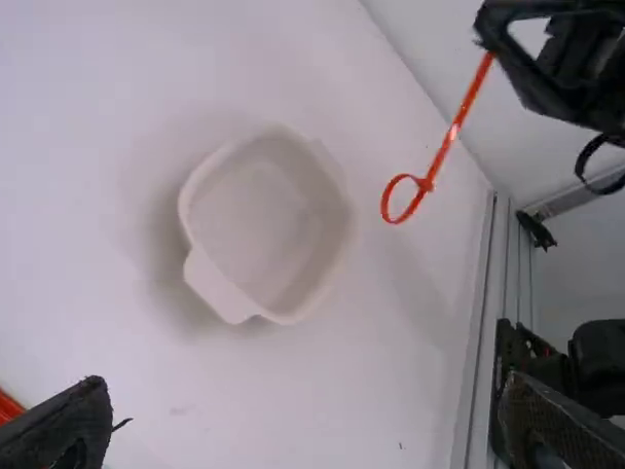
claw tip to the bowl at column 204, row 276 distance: 190 mm
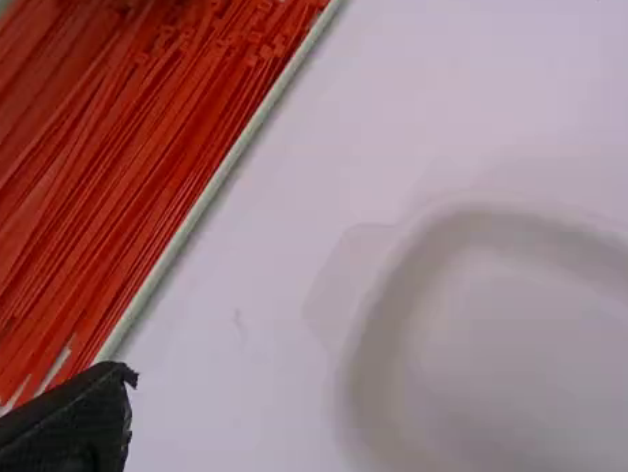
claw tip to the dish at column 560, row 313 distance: 189 mm
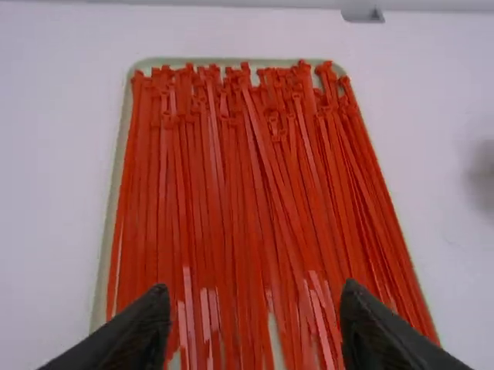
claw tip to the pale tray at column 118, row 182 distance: 226 mm
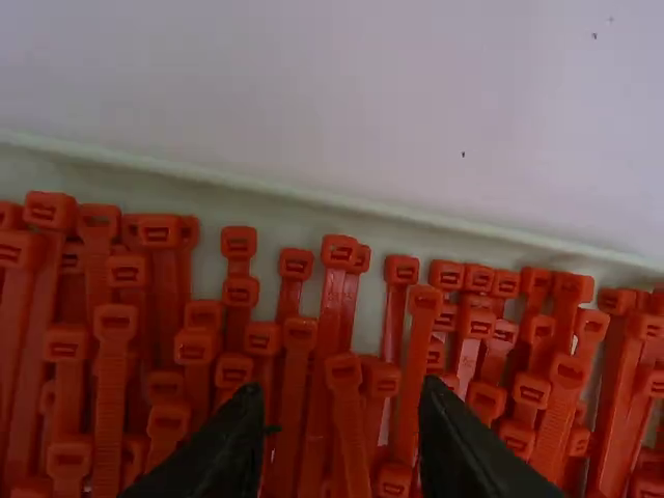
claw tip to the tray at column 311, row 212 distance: 50 mm
